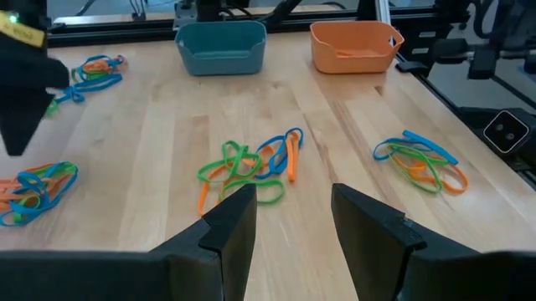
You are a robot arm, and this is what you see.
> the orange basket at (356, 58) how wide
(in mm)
148 millimeters
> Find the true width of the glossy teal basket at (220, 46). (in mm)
143 millimeters
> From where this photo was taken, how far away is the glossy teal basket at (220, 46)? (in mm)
526 millimeters
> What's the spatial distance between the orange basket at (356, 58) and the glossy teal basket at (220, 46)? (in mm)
256 millimeters
